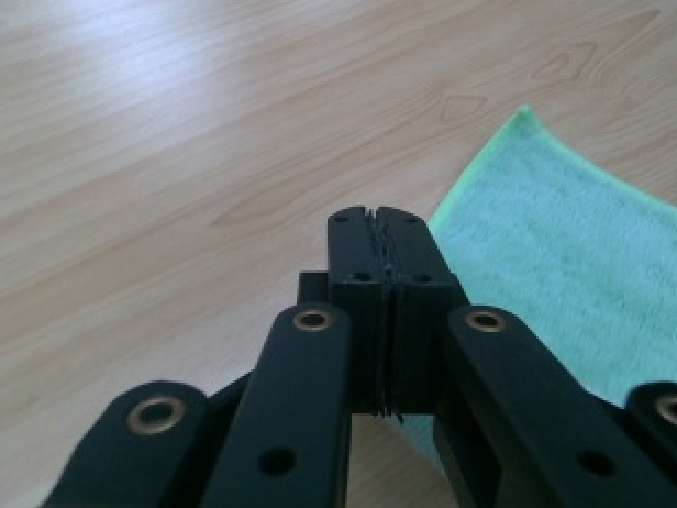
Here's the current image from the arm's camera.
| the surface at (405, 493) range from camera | 0.15 metres |
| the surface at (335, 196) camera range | 0.21 metres |
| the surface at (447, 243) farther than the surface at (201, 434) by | 0.14 metres |
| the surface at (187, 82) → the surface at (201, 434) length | 0.21 metres |
